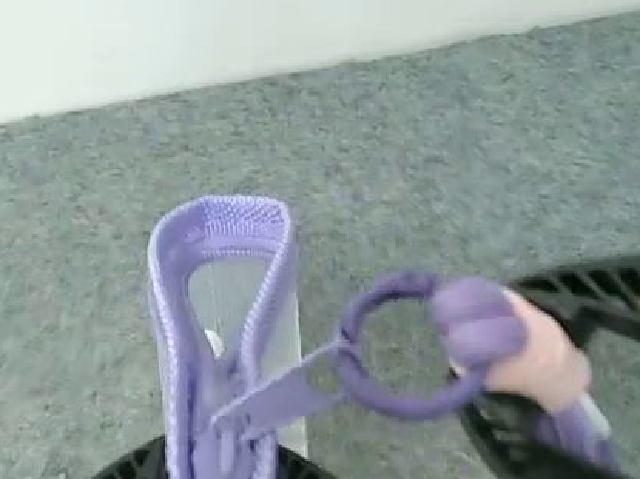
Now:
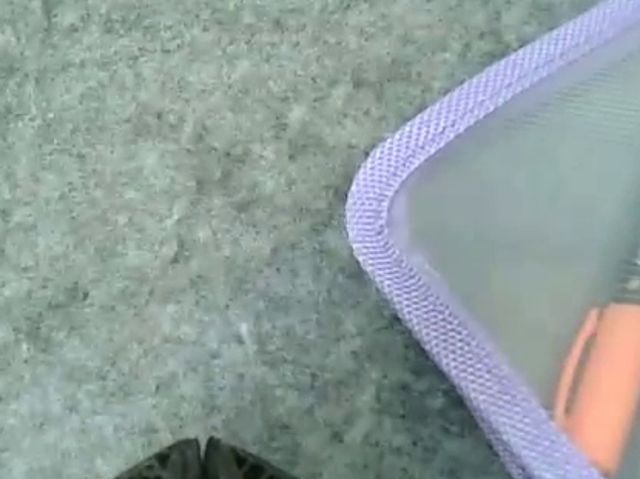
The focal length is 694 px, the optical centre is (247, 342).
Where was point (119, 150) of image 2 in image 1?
out of view
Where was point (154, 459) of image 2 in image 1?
on the gripper
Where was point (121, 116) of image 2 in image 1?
out of view
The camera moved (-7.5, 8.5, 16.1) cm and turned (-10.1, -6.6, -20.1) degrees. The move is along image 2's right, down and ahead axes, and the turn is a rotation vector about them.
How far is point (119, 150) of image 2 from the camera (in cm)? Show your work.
Same point in image 1: out of view, so can't triangulate
Depth ≈ 17.6 cm
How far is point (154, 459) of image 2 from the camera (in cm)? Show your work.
Same point in image 1: it moves with the camera, so can't triangulate
Depth ≈ 12.4 cm
